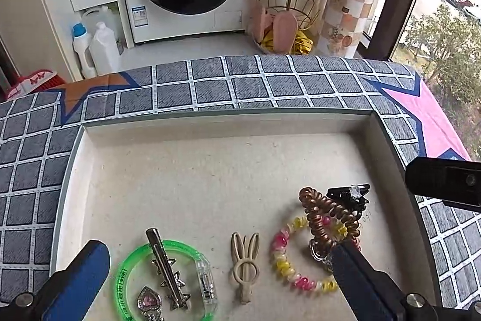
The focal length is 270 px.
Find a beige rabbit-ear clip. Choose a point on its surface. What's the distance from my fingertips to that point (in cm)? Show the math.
Where the fingertips would meet: pixel (220, 235), depth ~ 13.1 cm
Beige rabbit-ear clip: pixel (245, 269), depth ~ 18.7 cm
Ahead = object depth - fingertip depth = 18.7 - 13.1 = 5.6 cm
Right of the fingertips ~ 1.8 cm
Down from the fingertips ~ 4.1 cm
Straight-line distance = sqrt(ahead**2 + right**2 + down**2) = sqrt(5.6**2 + 1.8**2 + 4.1**2) = 7.2 cm
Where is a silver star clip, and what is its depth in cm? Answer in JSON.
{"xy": [169, 271], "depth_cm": 17.6}
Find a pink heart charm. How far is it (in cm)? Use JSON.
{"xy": [150, 306], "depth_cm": 16.9}
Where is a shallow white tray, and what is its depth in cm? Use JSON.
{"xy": [218, 124], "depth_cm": 24.3}
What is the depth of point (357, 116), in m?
0.244
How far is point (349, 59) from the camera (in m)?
0.335
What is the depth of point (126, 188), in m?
0.227
